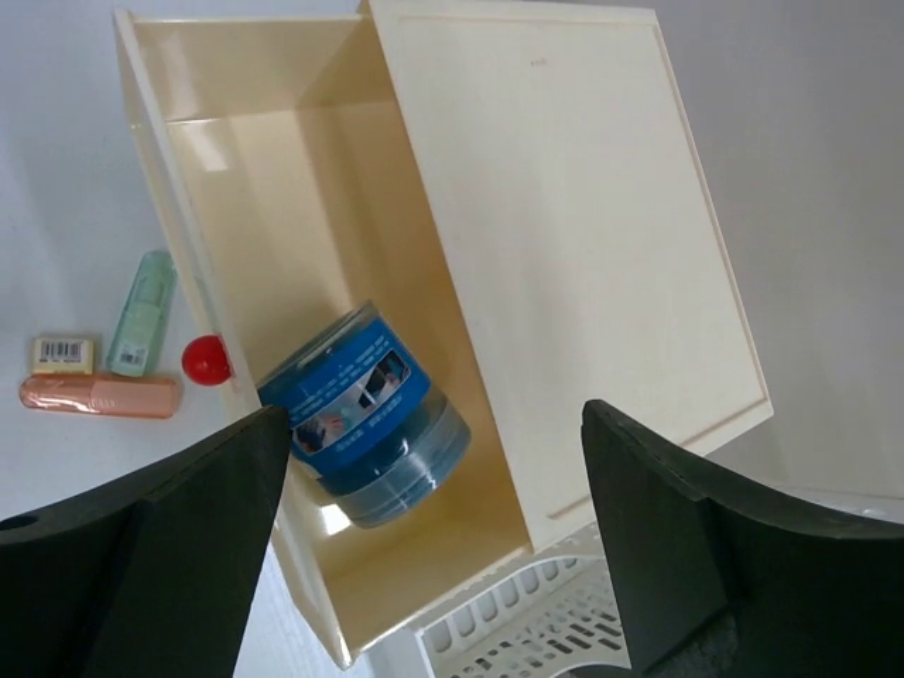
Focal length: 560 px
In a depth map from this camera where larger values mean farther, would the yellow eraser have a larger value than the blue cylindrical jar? yes
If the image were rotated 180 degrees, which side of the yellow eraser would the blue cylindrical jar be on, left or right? left
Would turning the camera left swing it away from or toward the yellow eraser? toward
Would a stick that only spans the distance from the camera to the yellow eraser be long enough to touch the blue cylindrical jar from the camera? yes
